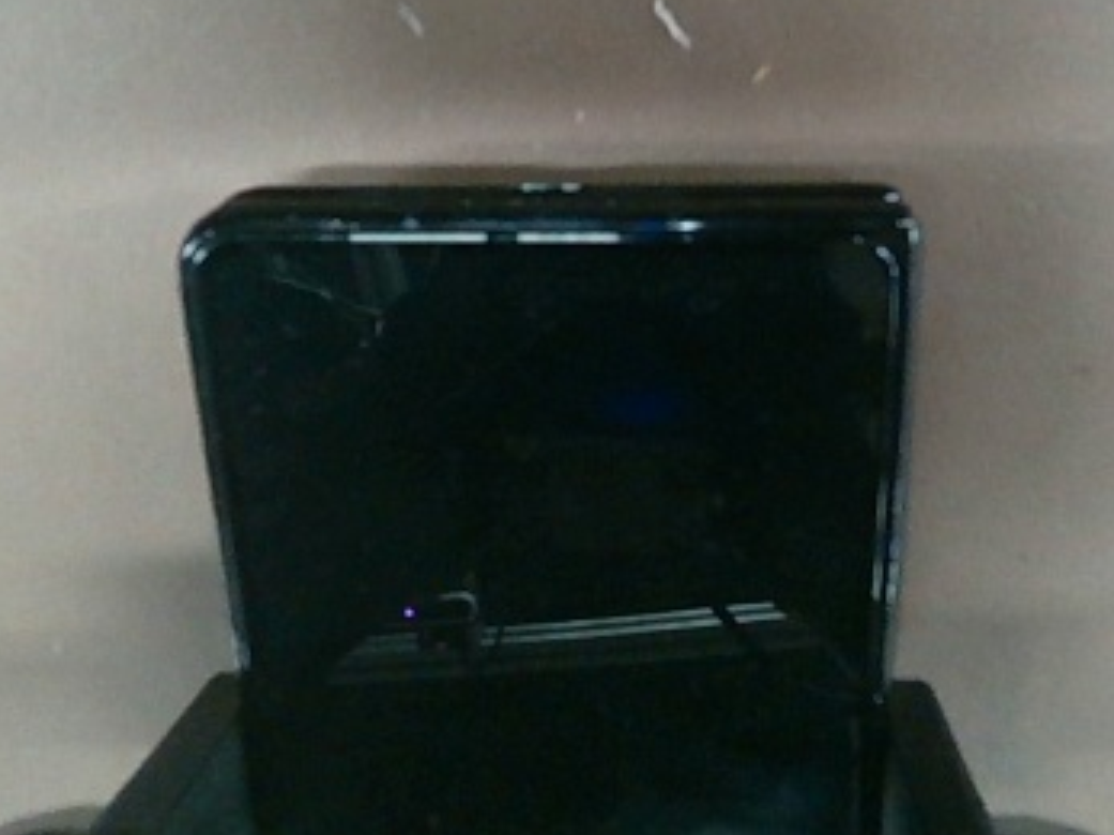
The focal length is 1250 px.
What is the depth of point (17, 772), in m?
0.173
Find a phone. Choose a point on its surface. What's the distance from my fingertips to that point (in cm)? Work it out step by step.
Where the fingertips would meet: at (581, 727), depth ~ 16.4 cm
Phone: at (550, 444), depth ~ 12.6 cm
Forward = object depth - fingertip depth = 12.6 - 16.4 = -3.8 cm
Right of the fingertips ~ -0.1 cm
Down from the fingertips ~ -4.3 cm
Straight-line distance = sqrt(forward**2 + right**2 + down**2) = sqrt((-3.8)**2 + (-0.1)**2 + (-4.3)**2) = 5.7 cm
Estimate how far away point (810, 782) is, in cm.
13.8
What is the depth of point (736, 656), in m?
0.134
